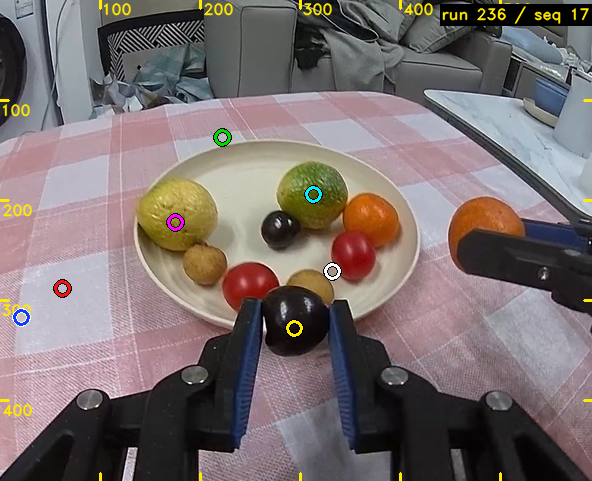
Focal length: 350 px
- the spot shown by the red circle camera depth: 19.6 cm
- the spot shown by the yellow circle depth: 11.2 cm
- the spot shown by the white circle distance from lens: 22.9 cm
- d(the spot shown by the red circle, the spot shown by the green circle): 23.3 cm
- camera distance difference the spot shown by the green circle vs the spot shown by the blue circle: 18.7 cm
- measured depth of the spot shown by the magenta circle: 19.9 cm
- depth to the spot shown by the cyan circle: 22.4 cm
